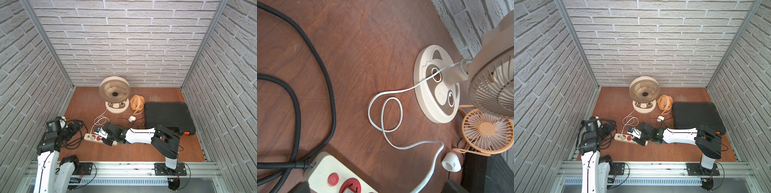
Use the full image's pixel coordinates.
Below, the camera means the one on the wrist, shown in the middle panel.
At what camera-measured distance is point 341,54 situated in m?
0.247

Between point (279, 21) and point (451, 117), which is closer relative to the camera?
point (279, 21)

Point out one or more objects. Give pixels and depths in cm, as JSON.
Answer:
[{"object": "power strip", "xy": [320, 172], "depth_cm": 18.1}]

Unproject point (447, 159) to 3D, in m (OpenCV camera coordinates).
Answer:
(0.171, 0.166, 0.399)

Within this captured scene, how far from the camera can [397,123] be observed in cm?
31.6

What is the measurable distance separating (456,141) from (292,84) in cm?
49.2

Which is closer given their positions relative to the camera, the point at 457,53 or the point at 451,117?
the point at 451,117

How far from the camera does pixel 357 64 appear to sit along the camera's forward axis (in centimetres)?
26.6

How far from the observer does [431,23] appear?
0.451 m

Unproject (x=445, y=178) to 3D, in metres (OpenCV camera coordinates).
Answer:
(0.178, 0.228, 0.420)

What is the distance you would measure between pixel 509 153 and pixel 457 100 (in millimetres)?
589

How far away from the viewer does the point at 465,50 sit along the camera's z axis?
0.564 meters

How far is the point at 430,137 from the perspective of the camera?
1.282 ft

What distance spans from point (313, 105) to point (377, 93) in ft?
0.406

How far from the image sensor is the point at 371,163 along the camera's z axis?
0.262 meters

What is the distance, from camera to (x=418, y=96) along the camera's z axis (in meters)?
0.364

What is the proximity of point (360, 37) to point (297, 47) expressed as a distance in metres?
0.117
